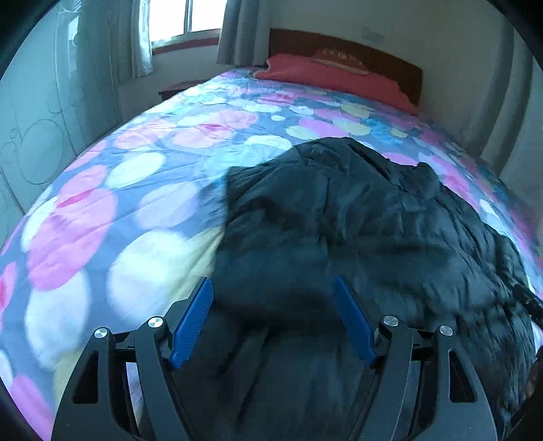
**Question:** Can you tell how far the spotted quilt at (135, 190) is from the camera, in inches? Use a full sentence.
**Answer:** The range from the camera to the spotted quilt at (135, 190) is 9 inches.

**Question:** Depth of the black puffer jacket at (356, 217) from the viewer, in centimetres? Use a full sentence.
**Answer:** Seen from the camera, the black puffer jacket at (356, 217) lies at a depth of 18 centimetres.

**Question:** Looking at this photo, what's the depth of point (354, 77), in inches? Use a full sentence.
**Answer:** Measured from the camera, point (354, 77) is 35 inches away.

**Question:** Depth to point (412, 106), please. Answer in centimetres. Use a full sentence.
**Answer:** From the lens, point (412, 106) is about 90 centimetres away.

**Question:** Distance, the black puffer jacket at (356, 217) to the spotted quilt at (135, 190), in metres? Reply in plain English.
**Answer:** Straight-line distance, the black puffer jacket at (356, 217) to the spotted quilt at (135, 190): 0.26 metres.

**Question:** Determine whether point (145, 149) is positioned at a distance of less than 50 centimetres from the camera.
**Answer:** yes

